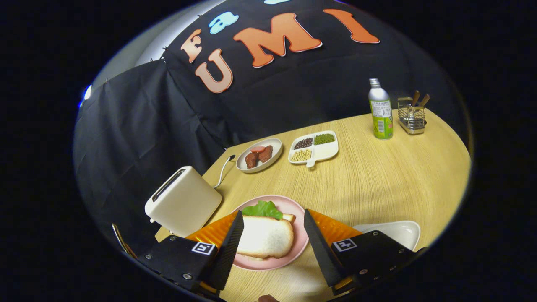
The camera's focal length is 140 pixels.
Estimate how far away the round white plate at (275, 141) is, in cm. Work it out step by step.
True size ≈ 20.7 cm
Opposite edges: (236, 166), (282, 146)
Size in the image = sqrt((282 - 236)^2 + (166 - 146)^2) = 50 px
Depth = focal length * true size / size in the image = 140 * 20.7 / 50 = 58.0 cm
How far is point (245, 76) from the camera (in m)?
0.63
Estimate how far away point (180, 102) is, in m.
0.90
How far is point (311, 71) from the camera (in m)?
0.49
